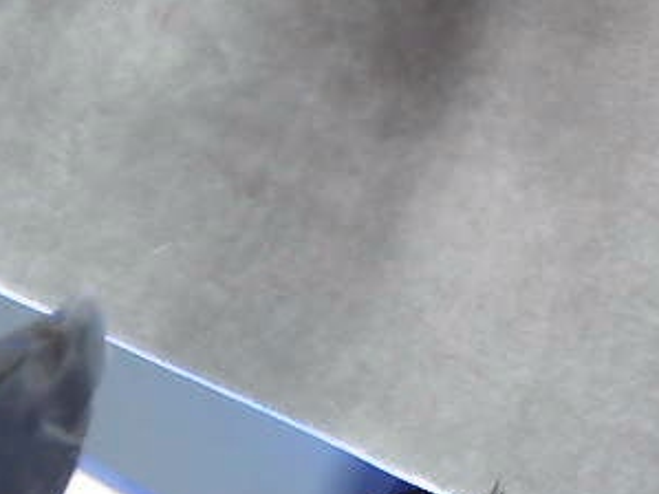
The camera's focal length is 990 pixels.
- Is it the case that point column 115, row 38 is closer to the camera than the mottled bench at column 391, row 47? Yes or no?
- no
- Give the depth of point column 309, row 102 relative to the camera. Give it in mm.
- about 427 millimetres
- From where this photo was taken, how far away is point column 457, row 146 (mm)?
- about 386 millimetres
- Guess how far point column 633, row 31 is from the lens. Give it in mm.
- about 361 millimetres
